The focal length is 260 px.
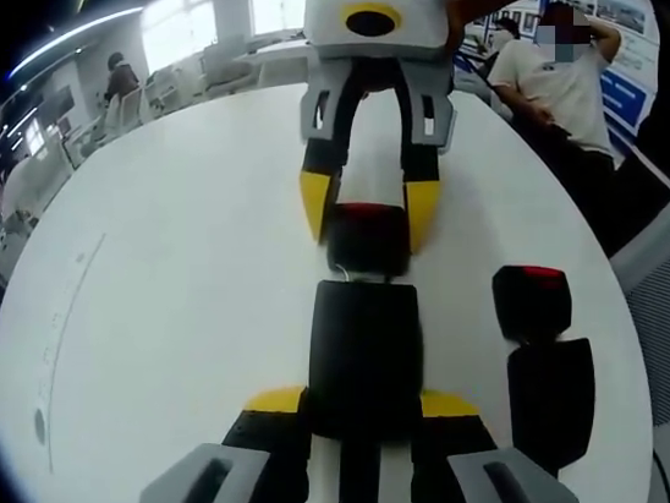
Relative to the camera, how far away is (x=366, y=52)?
0.130 metres

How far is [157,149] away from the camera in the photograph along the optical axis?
1.150ft

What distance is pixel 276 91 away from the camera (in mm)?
467

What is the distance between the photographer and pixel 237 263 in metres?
0.177

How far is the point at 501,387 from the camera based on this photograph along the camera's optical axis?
10.9cm

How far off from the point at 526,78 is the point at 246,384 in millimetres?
1126

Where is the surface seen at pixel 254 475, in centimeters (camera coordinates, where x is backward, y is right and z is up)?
(-4.6, -2.2, -5.7)

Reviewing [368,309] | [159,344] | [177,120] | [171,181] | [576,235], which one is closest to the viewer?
[368,309]

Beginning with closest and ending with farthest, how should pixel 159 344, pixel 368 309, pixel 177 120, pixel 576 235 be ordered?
pixel 368 309
pixel 159 344
pixel 576 235
pixel 177 120

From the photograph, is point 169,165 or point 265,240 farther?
point 169,165

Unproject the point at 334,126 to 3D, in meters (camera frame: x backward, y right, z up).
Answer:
(-0.159, -0.002, 0.083)

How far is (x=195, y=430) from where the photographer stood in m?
0.104

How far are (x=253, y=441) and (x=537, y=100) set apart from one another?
1.072m

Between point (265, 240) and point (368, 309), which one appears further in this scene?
point (265, 240)

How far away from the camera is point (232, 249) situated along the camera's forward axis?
187 millimetres

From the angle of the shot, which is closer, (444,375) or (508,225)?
(444,375)

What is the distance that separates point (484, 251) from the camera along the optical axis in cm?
17.1

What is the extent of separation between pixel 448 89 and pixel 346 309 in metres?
0.146

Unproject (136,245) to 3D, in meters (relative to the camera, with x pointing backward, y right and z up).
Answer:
(-0.202, -0.196, 0.010)

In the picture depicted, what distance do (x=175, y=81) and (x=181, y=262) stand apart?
4.195 metres

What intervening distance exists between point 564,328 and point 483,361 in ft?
0.191

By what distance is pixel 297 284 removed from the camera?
16.3cm

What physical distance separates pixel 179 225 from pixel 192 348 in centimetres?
12.5
